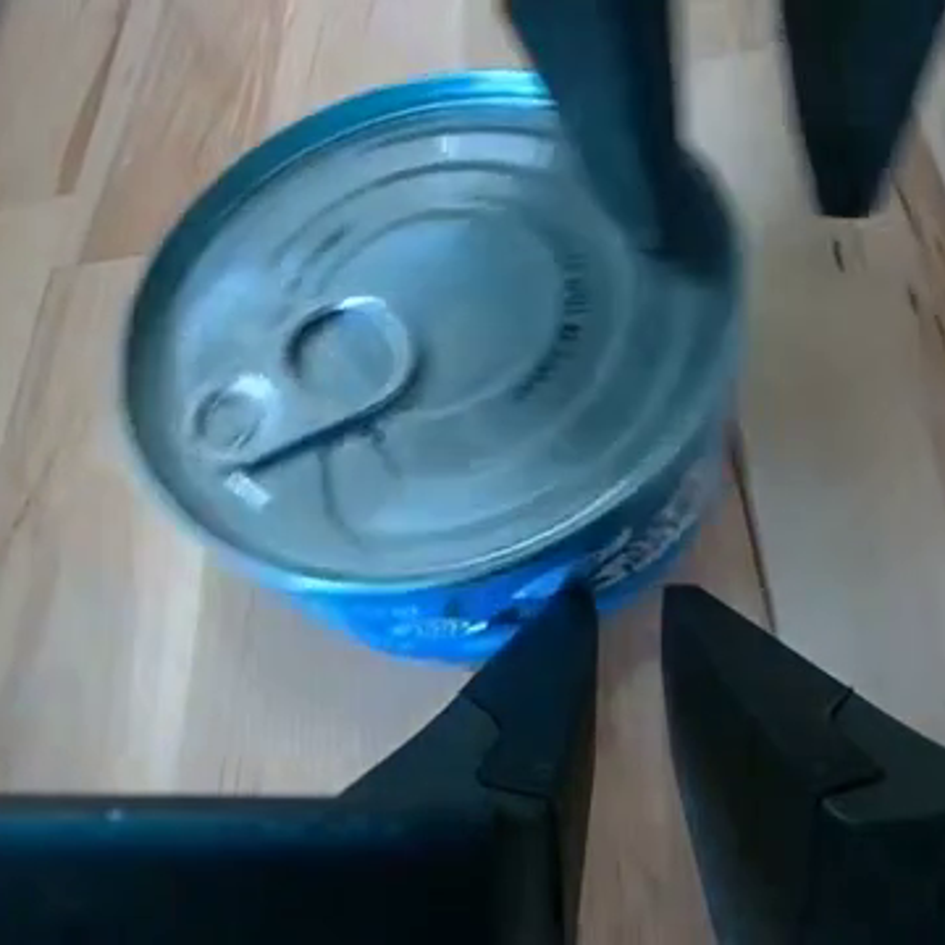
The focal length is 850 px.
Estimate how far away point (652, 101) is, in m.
0.104
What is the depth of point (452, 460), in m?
0.106
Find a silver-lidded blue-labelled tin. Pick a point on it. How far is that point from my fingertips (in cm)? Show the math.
Where the fingertips would meet: pixel (638, 628), depth ≈ 11.0 cm
Silver-lidded blue-labelled tin: pixel (429, 371), depth ≈ 11.2 cm
Ahead = object depth − fingertip depth = 11.2 − 11.0 = 0.2 cm
Right of the fingertips ≈ -2.7 cm
Down from the fingertips ≈ -3.3 cm
Total distance = √(ahead² + right² + down²) = √(0.2² + (-2.7)² + (-3.3)²) = 4.3 cm
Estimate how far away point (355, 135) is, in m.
0.131
